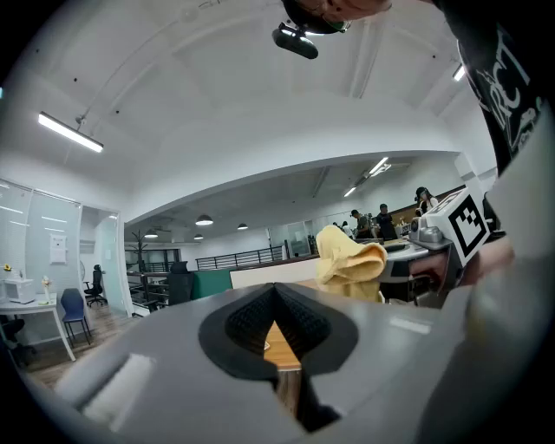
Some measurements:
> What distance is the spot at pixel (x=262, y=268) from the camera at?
About 142.4 centimeters
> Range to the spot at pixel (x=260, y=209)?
About 718.8 centimeters
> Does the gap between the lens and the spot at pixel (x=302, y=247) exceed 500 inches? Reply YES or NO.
NO
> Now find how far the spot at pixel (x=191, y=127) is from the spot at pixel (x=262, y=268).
About 293.2 centimeters
